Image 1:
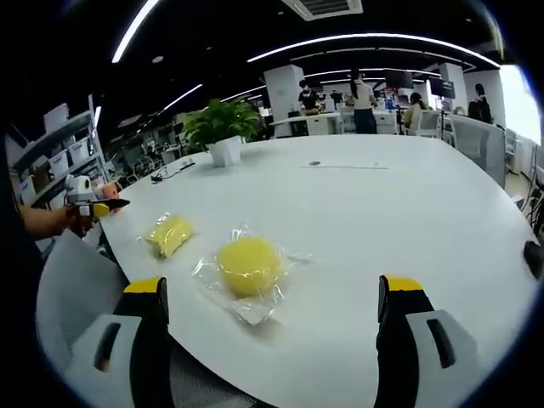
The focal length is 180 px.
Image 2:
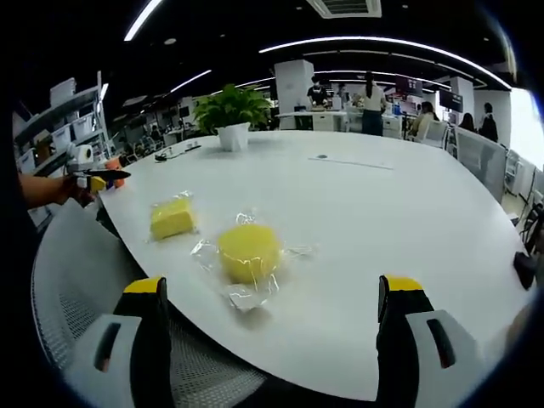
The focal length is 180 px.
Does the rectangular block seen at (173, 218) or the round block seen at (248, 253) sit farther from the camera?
rectangular block
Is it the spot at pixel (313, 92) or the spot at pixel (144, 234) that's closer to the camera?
spot at pixel (144, 234)
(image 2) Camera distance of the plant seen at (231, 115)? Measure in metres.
0.737
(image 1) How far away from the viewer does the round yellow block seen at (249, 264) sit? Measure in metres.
0.207
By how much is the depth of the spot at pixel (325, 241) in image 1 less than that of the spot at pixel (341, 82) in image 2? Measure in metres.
4.654
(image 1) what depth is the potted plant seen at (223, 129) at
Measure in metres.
0.746
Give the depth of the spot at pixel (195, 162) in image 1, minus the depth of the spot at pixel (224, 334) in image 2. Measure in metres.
1.094
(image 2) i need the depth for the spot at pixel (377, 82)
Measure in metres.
4.230
